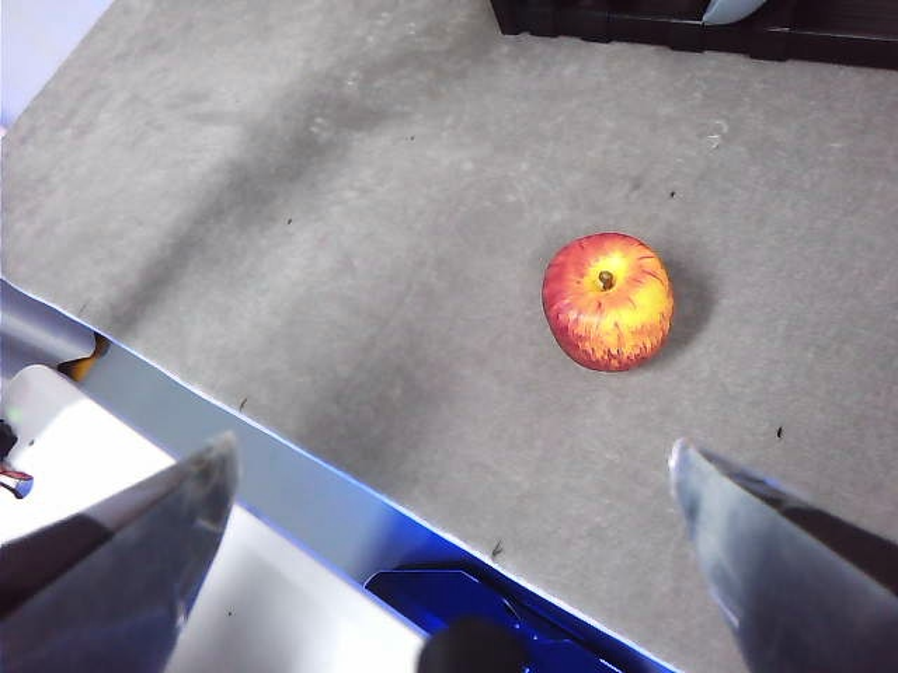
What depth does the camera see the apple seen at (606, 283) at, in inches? 13.2
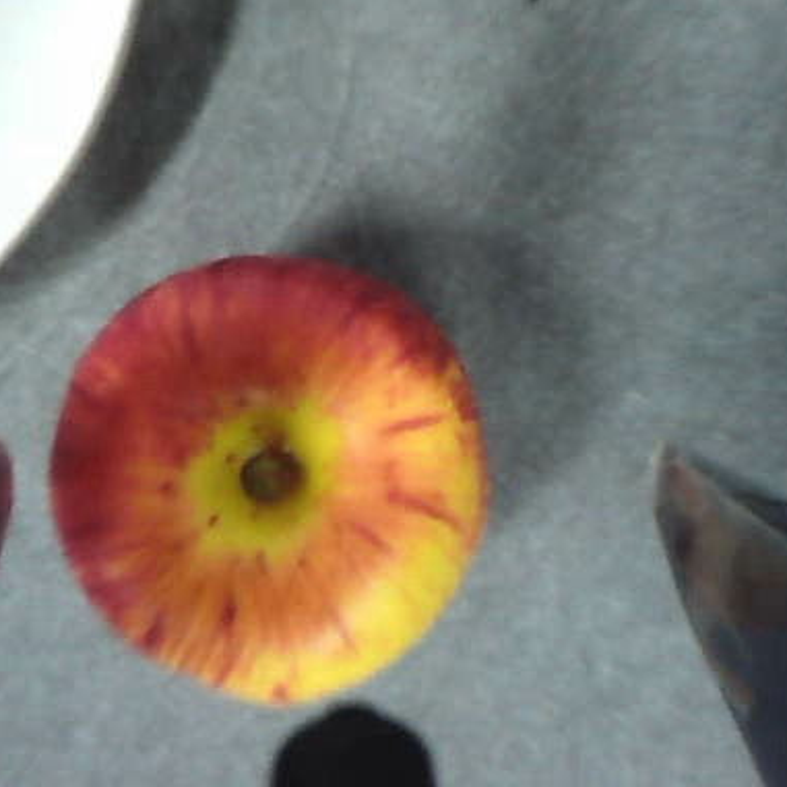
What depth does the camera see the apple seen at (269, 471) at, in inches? 5.4
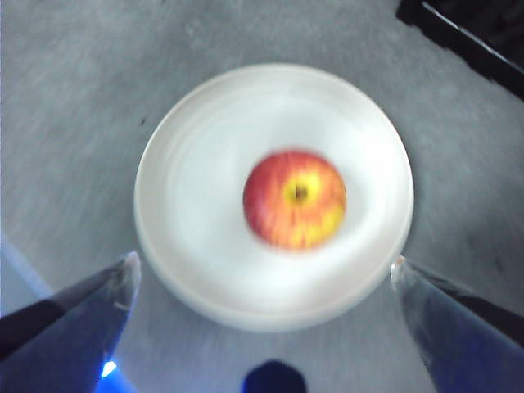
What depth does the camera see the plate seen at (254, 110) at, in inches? 12.3
